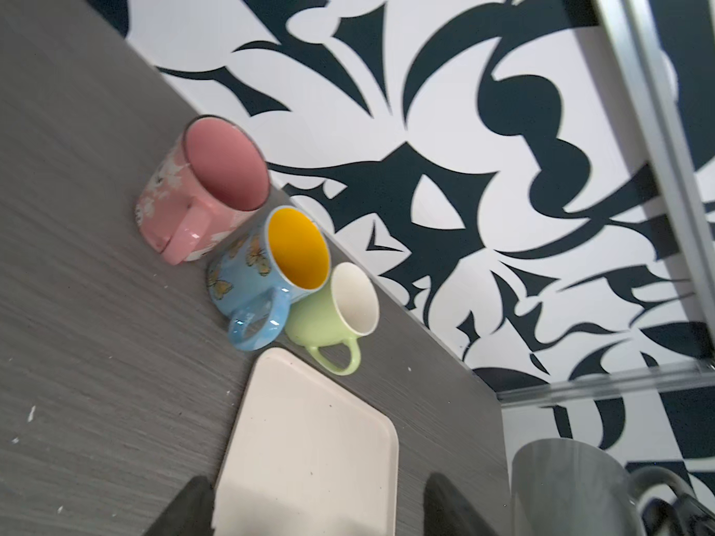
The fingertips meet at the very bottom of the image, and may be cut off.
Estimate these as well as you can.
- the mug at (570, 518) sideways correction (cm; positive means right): +16.5
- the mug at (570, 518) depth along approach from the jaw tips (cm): 7.7
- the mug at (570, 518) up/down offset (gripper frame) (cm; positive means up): -13.1
